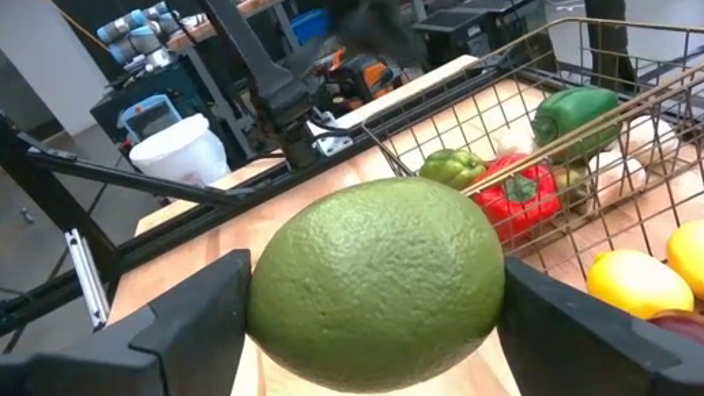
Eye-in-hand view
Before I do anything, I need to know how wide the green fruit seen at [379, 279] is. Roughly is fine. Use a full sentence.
The physical width of the green fruit seen at [379, 279] comes out to 54 mm.
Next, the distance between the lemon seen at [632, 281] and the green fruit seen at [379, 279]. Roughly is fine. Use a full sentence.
The distance from the lemon seen at [632, 281] to the green fruit seen at [379, 279] is 288 mm.
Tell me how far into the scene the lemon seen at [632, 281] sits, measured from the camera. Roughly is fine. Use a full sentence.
The z-distance from the camera to the lemon seen at [632, 281] is 296 mm.
